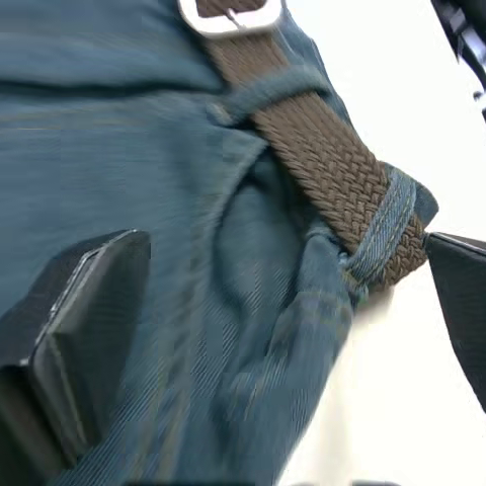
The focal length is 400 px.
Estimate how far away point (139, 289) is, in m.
0.092
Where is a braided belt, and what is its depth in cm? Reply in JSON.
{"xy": [321, 151], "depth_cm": 15.2}
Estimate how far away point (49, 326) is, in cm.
5.9
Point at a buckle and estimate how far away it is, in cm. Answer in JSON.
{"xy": [233, 24], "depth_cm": 17.1}
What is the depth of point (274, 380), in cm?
11.0
